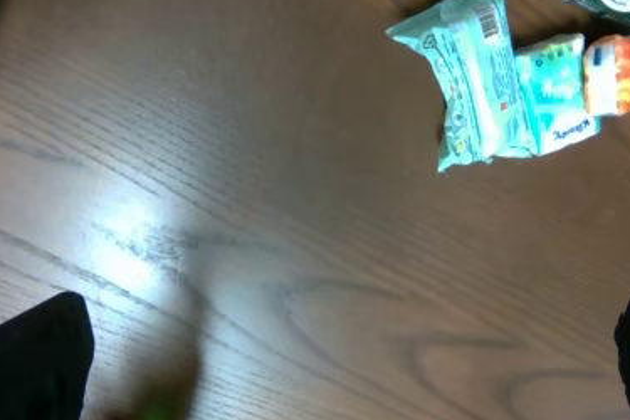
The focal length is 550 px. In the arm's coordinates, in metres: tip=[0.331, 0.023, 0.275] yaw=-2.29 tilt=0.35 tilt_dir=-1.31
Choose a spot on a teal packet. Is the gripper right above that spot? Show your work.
Teal packet: pixel (456, 32)
Spot straight below the gripper: (265, 113)
Offset right in the picture: about 0.118 m
Offset up in the picture: about 0.055 m
Picture right, in the arm's axes = (cos(yaw), sin(yaw)) = (cos(-2.29), sin(-2.29)) = (-0.659, -0.752)
Picture up, in the arm's axes = (-sin(yaw), cos(yaw)) = (0.752, -0.659)
Move = offset right * picture right + offset up * picture up = 0.118 * (-0.659, -0.752) + 0.055 * (0.752, -0.659) = (-0.036, -0.125) m
New position = tip + move = (0.331, 0.023) + (-0.036, -0.125) = (0.295, -0.102) m
Length of the move = sqrt((-0.036)^2 + (-0.125)^2) = 0.130 m
Lined up (within 0.02 m)? 0.130 >= 0.02, so no
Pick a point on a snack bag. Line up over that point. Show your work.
Snack bag: pixel (624, 57)
Spot straight below the gripper: (265, 113)
Offset right in the picture: about 0.230 m
Offset up in the picture: about 0.039 m
Picture right, in the arm's axes = (cos(yaw), sin(yaw)) = (cos(-2.29), sin(-2.29)) = (-0.659, -0.752)
Picture up, in the arm's axes = (-sin(yaw), cos(yaw)) = (0.752, -0.659)
Move = offset right * picture right + offset up * picture up = 0.230 * (-0.659, -0.752) + 0.039 * (0.752, -0.659) = (-0.122, -0.199) m
New position = tip + move = (0.331, 0.023) + (-0.122, -0.199) = (0.209, -0.176) m
Length of the move = sqrt((-0.122)^2 + (-0.199)^2) = 0.233 m
Lined up to begin with (within 0.02 m)? 0.233 >= 0.02, so no
